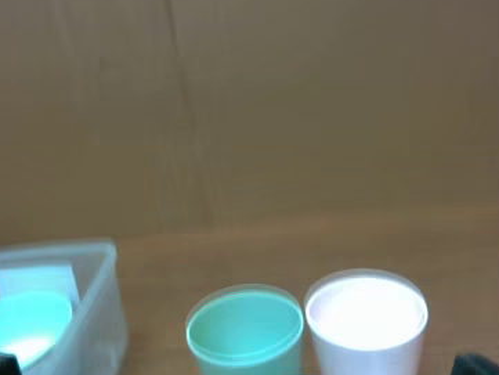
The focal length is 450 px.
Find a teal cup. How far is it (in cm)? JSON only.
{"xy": [246, 320], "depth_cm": 33.6}
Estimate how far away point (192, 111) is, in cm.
58.3
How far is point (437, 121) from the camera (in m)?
0.560
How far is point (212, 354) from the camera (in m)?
0.322
